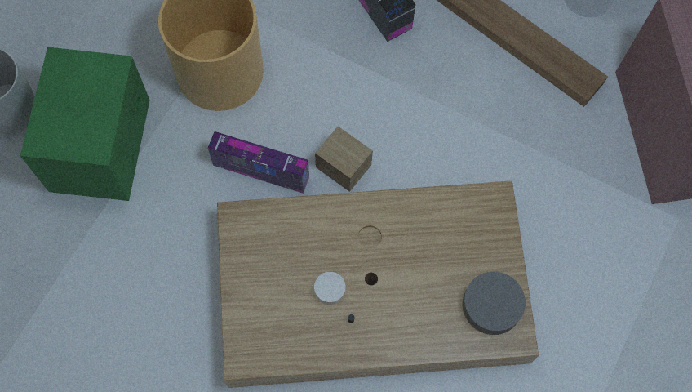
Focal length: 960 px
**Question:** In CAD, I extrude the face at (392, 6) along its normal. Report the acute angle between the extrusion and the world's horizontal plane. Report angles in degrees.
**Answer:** approximately 90°

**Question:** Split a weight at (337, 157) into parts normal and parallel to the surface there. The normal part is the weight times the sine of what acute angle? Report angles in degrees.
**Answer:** approximately 90°

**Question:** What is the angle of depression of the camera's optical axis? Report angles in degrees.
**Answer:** approximately 70°

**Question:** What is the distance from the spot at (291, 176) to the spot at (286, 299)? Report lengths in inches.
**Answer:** approximately 3.6 inches

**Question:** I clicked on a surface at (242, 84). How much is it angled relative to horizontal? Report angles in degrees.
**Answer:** approximately 89°

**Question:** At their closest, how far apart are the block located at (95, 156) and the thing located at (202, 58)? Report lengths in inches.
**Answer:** approximately 1.0 inches

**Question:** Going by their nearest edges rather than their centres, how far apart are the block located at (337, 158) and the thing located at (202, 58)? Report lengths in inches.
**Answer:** approximately 3.0 inches

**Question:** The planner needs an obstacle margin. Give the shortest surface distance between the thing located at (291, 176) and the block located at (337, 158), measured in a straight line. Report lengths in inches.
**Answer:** approximately 0.4 inches

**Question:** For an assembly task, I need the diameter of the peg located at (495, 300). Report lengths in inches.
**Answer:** approximately 1.6 inches

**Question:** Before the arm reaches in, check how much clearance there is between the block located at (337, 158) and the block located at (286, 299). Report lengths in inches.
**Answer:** approximately 0.4 inches

